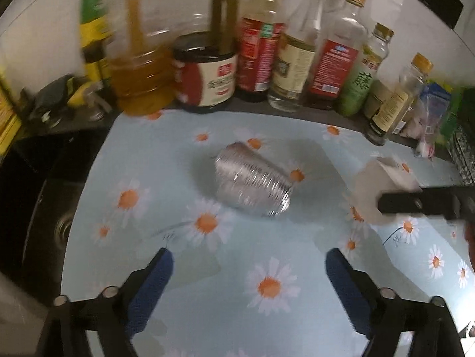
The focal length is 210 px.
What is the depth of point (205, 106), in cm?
29.2
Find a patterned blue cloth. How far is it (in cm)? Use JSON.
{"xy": [248, 320], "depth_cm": 18.0}
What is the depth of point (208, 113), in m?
0.31
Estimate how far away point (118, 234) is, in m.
0.20
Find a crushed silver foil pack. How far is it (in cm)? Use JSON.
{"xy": [250, 184], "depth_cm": 19.6}
